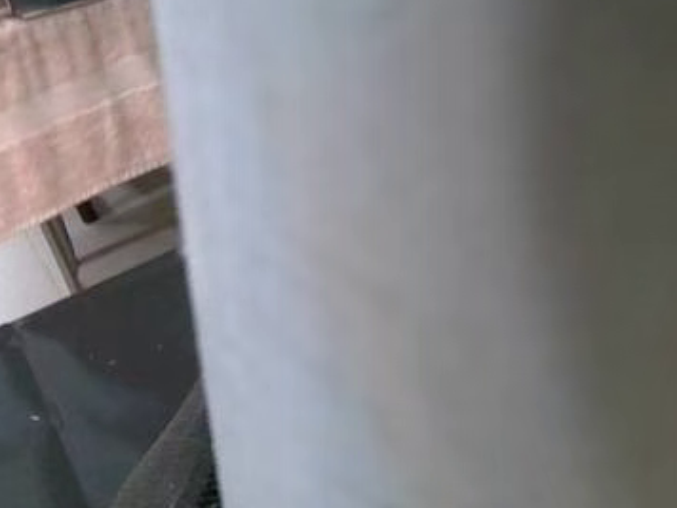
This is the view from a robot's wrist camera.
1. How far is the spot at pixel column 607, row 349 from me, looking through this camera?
4.7 centimeters
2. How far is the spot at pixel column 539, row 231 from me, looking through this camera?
4.4 centimeters
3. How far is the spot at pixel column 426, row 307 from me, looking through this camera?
4.8 centimeters
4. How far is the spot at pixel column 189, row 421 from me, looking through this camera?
8.0 centimeters
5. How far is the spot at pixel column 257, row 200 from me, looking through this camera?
4.9 centimeters
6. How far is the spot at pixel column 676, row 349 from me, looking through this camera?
4.6 centimeters
